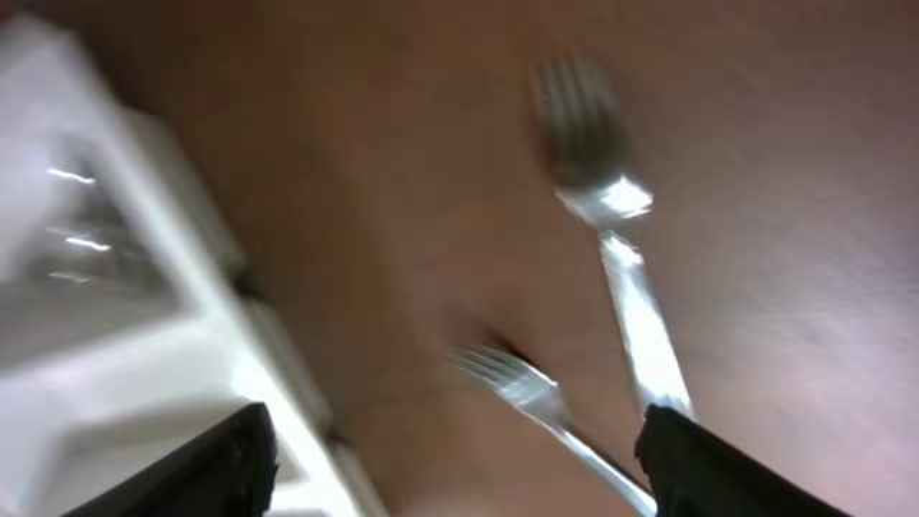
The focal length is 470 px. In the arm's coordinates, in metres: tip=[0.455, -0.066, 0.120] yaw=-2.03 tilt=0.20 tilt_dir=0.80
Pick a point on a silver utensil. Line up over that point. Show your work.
Silver utensil: at (521, 385)
Where the gripper would land: (510, 235)
Offset right in the image: about 0.010 m
Offset up in the image: about -0.083 m
Image right, in the arm's axes = (cos(yaw), sin(yaw)) = (cos(-2.03), sin(-2.03)) = (-0.443, -0.896)
Image up, in the arm's axes = (-sin(yaw), cos(yaw)) = (0.896, -0.443)
Move = offset right * image right + offset up * image up = 0.010 * (-0.443, -0.896) + (-0.083) * (0.896, -0.443) = (-0.079, 0.028) m
Goal = tip + move = (0.455, -0.066) + (-0.079, 0.028) = (0.376, -0.038) m
Length of the move = sqrt((-0.079)^2 + 0.028^2) = 0.084 m
Lined up before the move (within 0.02 m)? 0.084 >= 0.02, so no
